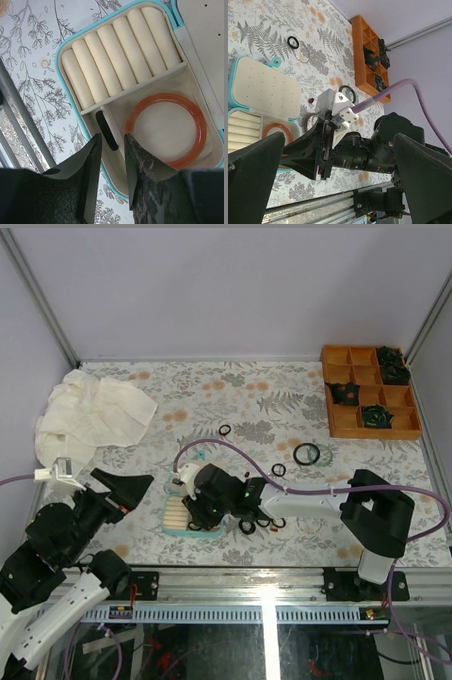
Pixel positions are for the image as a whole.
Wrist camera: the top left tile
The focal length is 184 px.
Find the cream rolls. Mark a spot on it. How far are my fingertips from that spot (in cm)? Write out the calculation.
Where the fingertips would meet: pixel (113, 137), depth ≈ 14.9 cm
Cream rolls: pixel (117, 51), depth ≈ 16.0 cm
Forward = object depth − fingertip depth = 16.0 − 14.9 = 1.1 cm
Right of the fingertips ≈ 0.4 cm
Down from the fingertips ≈ -7.3 cm
Distance = √(forward² + right² + down²) = √(1.1² + 0.4² + (-7.3)²) = 7.4 cm
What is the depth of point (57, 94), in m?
0.209
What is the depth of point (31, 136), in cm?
22.4
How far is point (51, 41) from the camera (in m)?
0.202
